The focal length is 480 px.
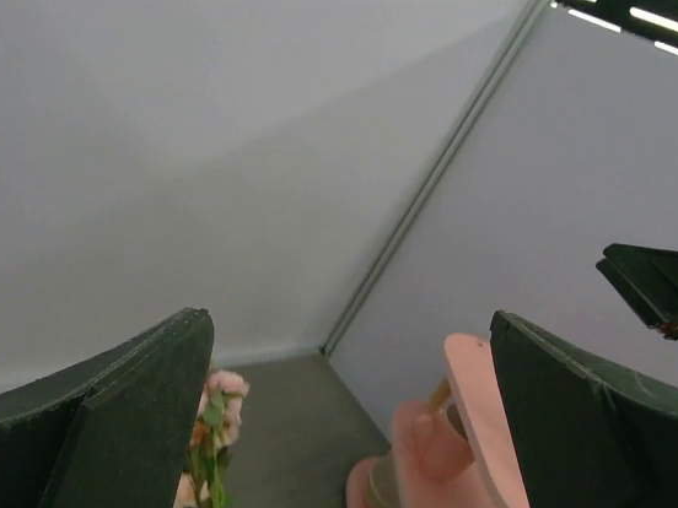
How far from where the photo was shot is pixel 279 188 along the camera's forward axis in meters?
0.85

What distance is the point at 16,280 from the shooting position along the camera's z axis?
67.6 centimetres

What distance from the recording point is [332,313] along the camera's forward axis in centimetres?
118.5

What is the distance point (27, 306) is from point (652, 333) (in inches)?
37.64

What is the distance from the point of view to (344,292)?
1166 mm

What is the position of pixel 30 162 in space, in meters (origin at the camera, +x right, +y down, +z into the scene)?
(-0.375, -0.111, 0.599)

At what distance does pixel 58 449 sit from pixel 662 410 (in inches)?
3.47

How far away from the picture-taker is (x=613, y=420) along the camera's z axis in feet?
0.25

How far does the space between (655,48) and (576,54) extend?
0.13m

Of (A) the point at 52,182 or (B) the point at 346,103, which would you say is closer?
(A) the point at 52,182

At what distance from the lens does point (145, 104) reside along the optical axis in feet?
2.09

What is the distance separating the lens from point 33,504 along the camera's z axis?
0.07 meters

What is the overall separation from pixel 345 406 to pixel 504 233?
1.755 ft

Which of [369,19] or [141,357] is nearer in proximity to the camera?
[141,357]

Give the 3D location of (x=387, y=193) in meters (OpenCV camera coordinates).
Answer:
(0.105, -0.130, 1.036)

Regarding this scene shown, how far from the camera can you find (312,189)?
900 millimetres

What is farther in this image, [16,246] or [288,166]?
[288,166]
